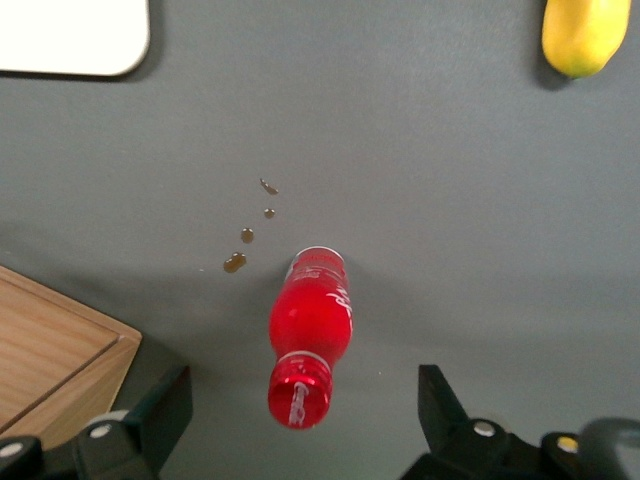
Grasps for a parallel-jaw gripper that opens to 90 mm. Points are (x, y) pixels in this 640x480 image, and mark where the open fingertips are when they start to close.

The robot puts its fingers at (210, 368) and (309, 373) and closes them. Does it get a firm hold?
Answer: No

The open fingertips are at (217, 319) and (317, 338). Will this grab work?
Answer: No

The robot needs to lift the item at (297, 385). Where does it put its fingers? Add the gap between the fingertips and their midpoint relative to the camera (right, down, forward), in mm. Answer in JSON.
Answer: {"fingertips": [[253, 361], [352, 371]], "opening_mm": 49, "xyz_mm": [-11, 62, 189]}

